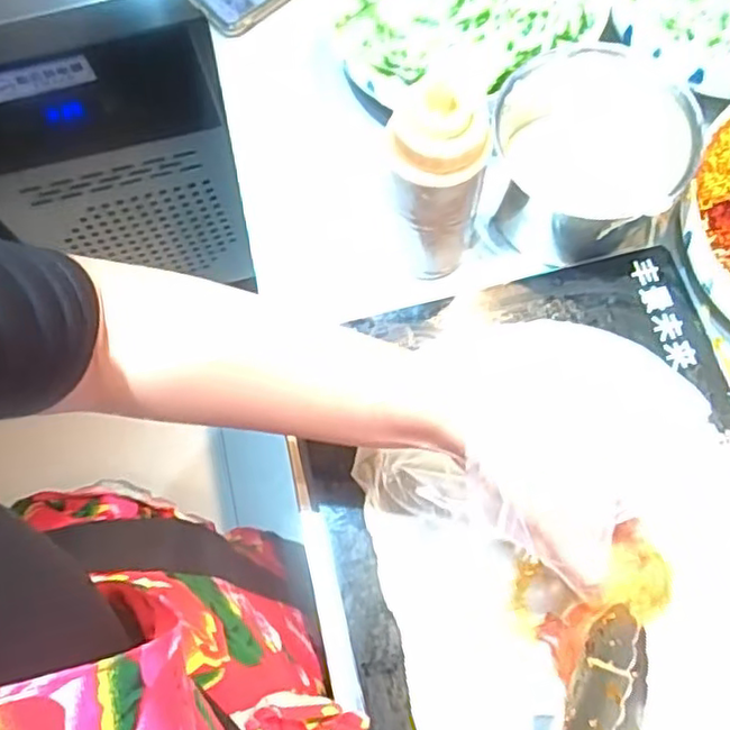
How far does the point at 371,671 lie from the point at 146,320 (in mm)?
259

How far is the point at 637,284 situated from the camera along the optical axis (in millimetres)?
534

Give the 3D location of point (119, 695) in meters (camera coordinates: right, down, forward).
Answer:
(-0.067, 0.090, 0.194)

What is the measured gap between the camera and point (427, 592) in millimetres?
460

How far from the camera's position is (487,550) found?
1.518ft

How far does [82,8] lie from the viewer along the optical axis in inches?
26.64

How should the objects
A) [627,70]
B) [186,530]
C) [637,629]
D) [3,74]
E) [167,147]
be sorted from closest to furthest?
[637,629]
[186,530]
[627,70]
[3,74]
[167,147]

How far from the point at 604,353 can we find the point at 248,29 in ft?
1.424

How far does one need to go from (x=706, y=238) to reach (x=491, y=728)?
363mm

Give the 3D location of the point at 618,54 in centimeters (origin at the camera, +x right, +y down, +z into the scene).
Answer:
(18.3, -22.4, 51.3)

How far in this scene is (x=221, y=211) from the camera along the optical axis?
3.389 ft

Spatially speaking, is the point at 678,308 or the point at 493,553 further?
the point at 678,308

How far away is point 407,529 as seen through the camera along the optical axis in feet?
1.559

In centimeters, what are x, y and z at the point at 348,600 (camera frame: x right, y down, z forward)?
(-1.1, 15.4, 46.6)

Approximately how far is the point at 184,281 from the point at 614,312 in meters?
0.318

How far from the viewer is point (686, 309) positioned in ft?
1.729

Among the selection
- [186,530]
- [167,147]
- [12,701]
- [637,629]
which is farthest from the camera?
[167,147]

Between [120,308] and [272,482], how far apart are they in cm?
94.6

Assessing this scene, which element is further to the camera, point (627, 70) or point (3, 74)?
point (3, 74)

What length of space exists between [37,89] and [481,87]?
1.628 feet

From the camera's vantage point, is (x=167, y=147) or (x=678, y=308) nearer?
(x=678, y=308)

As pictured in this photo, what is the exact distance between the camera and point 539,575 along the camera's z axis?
0.461m

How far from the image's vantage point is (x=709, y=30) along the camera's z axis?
22.55 inches
